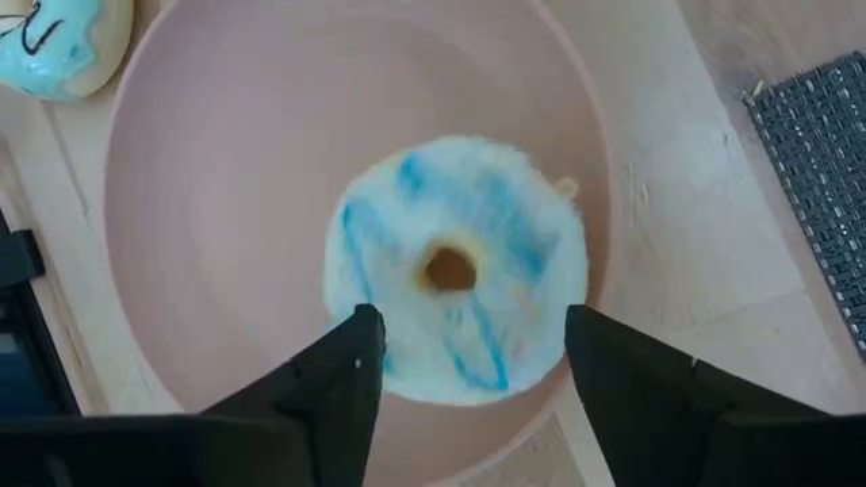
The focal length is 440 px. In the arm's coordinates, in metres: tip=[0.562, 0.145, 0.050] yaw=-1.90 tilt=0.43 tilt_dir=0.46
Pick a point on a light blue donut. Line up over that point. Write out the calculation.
Light blue donut: pixel (54, 48)
Going straight down, the gripper lands at: (479, 325)
Offset right in the image ≈ -0.163 m
Offset up in the image ≈ 0.089 m
Image right, in the arm's axes = (cos(yaw), sin(yaw)) = (cos(-1.90), sin(-1.90)) = (-0.323, -0.946)
Image up, in the arm's axes = (-sin(yaw), cos(yaw)) = (0.946, -0.323)
Move = offset right × image right + offset up × image up = -0.163 × (-0.323, -0.946) + 0.089 × (0.946, -0.323) = (0.137, 0.125) m
New position = tip + move = (0.562, 0.145) + (0.137, 0.125) = (0.699, 0.270) m
Distance to move = √(0.137² + 0.125²) = 0.185 m
Lined up to begin with (within 0.02 m)? 0.185 ≥ 0.02, so no
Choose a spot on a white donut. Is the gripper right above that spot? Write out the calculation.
White donut: pixel (459, 272)
Going straight down, the gripper lands at: (479, 325)
Offset right in the image ≈ -0.005 m
Offset up in the image ≈ 0.013 m
Image right, in the arm's axes = (cos(yaw), sin(yaw)) = (cos(-1.90), sin(-1.90)) = (-0.323, -0.946)
Image up, in the arm's axes = (-sin(yaw), cos(yaw)) = (0.946, -0.323)
Move = offset right × image right + offset up × image up = -0.005 × (-0.323, -0.946) + 0.013 × (0.946, -0.323) = (0.014, 0.001) m
New position = tip + move = (0.562, 0.145) + (0.014, 0.001) = (0.576, 0.146) m
Distance to move = √(0.014² + 0.001²) = 0.014 m
Lined up (within 0.02 m)? 0.014 < 0.02, so yes
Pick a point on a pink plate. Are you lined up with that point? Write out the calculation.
Pink plate: pixel (204, 244)
Going straight down, the gripper lands at: (479, 325)
Offset right in the image ≈ -0.116 m
Offset up in the image ≈ 0.017 m
Image right, in the arm's axes = (cos(yaw), sin(yaw)) = (cos(-1.90), sin(-1.90)) = (-0.323, -0.946)
Image up, in the arm's axes = (-sin(yaw), cos(yaw)) = (0.946, -0.323)
Move = offset right × image right + offset up × image up = -0.116 × (-0.323, -0.946) + 0.017 × (0.946, -0.323) = (0.054, 0.104) m
New position = tip + move = (0.562, 0.145) + (0.054, 0.104) = (0.616, 0.249) m
Distance to move = √(0.054² + 0.104²) = 0.117 m
Lined up (within 0.02 m)? 0.117 ≥ 0.02, so no
